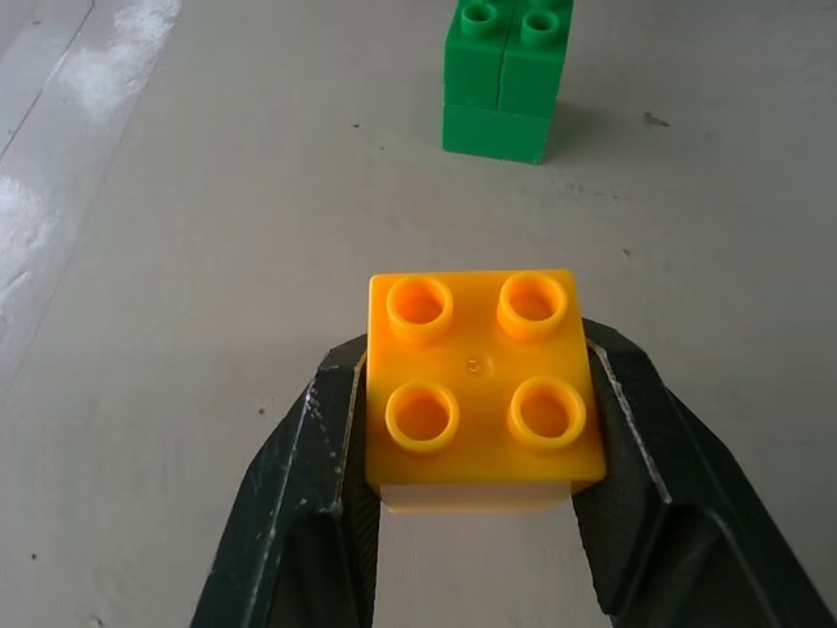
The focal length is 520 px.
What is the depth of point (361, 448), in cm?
7.2
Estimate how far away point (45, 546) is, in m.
0.121
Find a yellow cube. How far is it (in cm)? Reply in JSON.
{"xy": [481, 381], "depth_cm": 7.6}
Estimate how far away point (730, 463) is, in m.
0.062
